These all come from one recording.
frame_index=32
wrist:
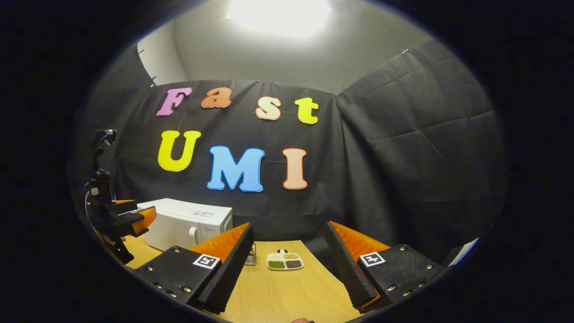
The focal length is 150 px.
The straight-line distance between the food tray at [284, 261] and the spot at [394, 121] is 37in.
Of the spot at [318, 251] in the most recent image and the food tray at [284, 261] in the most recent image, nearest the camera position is the food tray at [284, 261] in the most recent image.
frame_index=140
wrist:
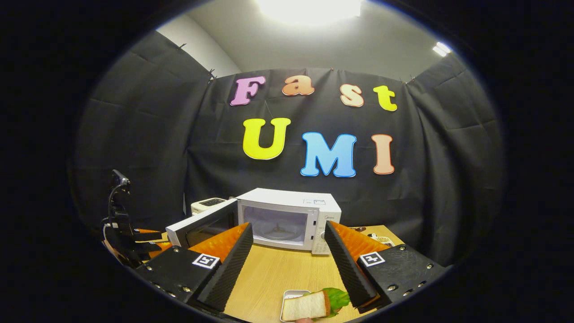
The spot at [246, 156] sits 37in from the camera.
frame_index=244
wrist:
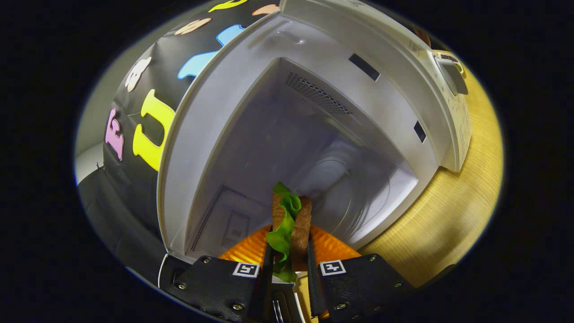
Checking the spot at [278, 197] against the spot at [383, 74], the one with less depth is the spot at [383, 74].
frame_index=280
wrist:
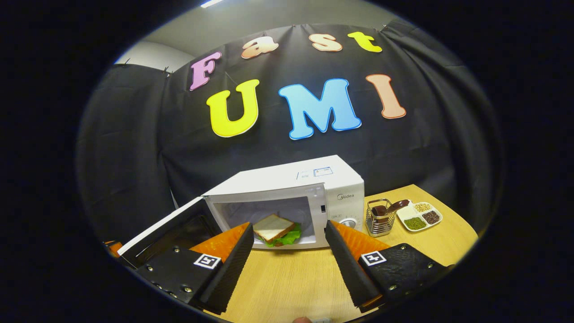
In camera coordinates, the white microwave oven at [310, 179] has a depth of 13in.
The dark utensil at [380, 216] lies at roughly 13in from the camera.
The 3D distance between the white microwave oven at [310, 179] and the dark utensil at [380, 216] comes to 10in.
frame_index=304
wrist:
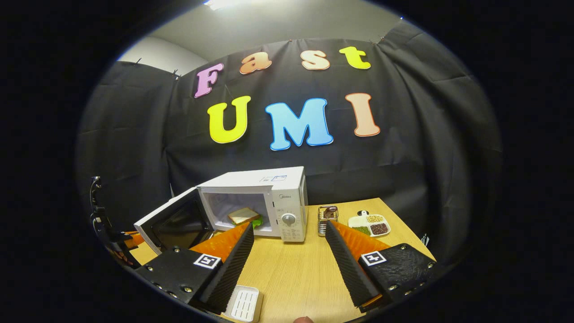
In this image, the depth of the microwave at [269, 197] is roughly 18in.
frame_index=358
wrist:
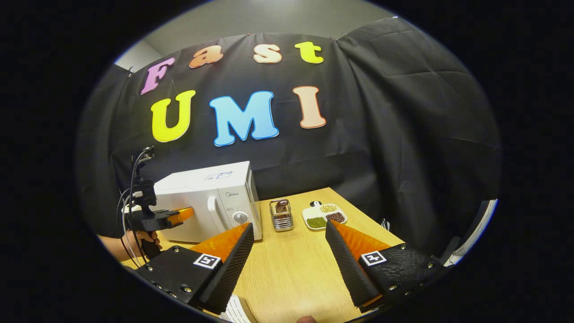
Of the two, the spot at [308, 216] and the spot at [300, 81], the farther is the spot at [300, 81].
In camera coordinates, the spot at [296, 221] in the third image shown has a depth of 4in.
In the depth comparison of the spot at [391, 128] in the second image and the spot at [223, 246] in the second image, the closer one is the spot at [223, 246] in the second image.
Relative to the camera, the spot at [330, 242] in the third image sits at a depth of 4in.
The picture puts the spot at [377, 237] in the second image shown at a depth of 22in.
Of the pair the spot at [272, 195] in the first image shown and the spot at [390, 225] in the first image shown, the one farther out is the spot at [272, 195] in the first image shown.
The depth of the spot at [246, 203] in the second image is 21in.
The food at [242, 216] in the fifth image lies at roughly 21in from the camera.
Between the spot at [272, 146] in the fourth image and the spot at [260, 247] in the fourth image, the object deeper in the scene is the spot at [272, 146] in the fourth image.
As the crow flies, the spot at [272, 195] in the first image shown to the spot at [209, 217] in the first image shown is 18in.
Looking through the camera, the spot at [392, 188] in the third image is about 5in away.
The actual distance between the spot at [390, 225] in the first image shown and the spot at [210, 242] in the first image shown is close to 31in.
